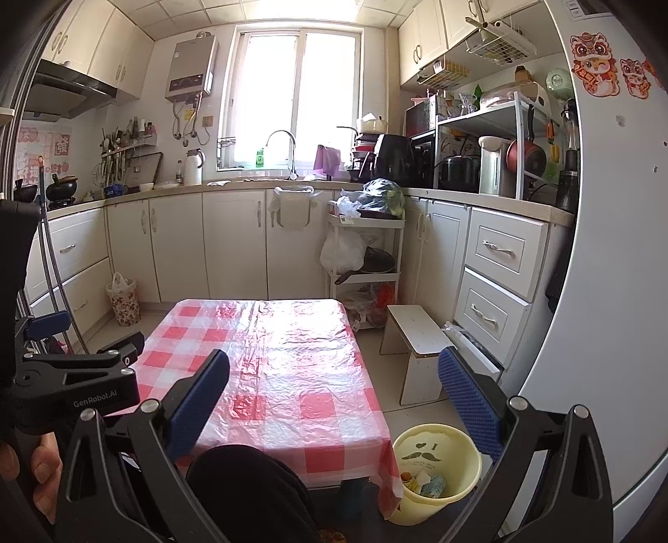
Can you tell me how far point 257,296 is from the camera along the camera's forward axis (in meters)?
1.48

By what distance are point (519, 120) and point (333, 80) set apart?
1.59m

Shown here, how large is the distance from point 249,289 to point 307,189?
0.66 m

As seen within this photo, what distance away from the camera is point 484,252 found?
72.3cm

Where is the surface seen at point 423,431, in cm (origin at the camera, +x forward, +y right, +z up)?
(51.0, 21.6, -36.3)

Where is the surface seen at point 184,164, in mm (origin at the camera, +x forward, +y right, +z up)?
(1489, -1071, 825)

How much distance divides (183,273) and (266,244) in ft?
1.80

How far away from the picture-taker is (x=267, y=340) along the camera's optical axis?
1.811 ft

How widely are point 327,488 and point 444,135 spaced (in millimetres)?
1679

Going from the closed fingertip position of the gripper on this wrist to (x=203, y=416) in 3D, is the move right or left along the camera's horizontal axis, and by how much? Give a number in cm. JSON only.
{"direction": "left", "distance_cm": 5.3}

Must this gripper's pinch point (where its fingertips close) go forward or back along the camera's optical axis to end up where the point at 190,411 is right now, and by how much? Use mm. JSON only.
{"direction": "back", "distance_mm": 55}

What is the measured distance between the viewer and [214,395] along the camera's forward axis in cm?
9.3

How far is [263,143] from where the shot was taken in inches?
67.37

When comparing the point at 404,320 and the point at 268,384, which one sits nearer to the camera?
the point at 268,384

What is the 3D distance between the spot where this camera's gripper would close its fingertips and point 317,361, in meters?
0.38

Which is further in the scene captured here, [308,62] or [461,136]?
[308,62]

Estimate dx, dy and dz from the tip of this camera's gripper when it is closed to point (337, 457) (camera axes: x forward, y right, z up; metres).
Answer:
(0.166, 0.005, -0.211)

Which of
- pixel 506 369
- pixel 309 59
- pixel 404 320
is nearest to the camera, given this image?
pixel 506 369

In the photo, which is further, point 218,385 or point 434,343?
point 434,343

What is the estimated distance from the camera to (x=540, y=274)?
1.693 feet

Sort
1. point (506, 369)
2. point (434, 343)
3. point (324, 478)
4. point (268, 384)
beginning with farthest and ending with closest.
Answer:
point (434, 343) → point (506, 369) → point (268, 384) → point (324, 478)

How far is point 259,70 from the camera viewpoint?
1.51 metres

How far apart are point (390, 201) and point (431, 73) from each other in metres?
1.02

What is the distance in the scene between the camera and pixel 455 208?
87.2cm

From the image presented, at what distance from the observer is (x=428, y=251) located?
43.25 inches

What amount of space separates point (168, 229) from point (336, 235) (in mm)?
976

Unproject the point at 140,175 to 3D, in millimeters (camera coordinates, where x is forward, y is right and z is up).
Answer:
(1406, -1451, 780)
